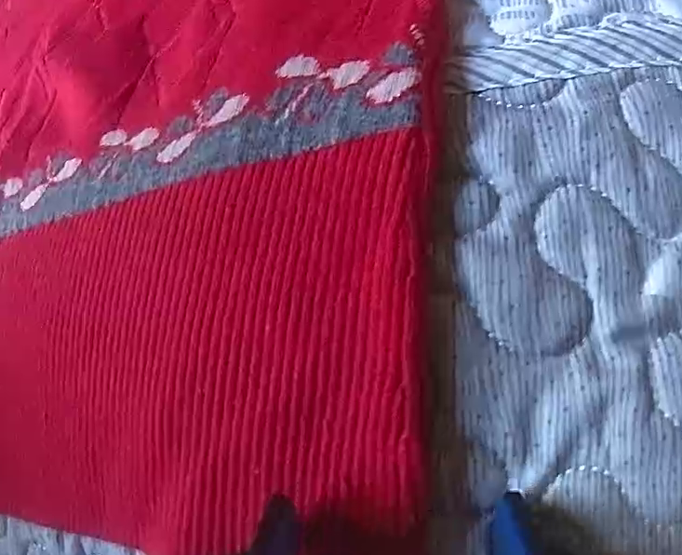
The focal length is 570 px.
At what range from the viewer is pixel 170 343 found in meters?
0.156

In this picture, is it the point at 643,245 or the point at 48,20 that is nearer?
the point at 643,245

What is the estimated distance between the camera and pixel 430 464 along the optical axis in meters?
0.120

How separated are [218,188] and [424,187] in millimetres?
64

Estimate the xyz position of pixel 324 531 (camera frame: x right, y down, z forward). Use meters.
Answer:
(-0.005, 0.057, 0.121)

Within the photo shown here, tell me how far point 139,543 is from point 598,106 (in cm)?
17.4

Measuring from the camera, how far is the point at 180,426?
0.146m

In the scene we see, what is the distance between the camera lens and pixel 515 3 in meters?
0.150

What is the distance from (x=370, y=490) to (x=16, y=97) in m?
0.265

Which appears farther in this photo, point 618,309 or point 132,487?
point 132,487

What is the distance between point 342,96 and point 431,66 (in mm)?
26

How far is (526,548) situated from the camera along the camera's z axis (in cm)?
8.4

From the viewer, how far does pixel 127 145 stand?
0.639ft

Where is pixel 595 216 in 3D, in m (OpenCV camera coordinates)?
(0.060, -0.016, 0.126)

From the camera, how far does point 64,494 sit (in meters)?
0.164

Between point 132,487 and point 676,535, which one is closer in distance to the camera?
point 676,535

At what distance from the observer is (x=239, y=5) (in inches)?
7.86
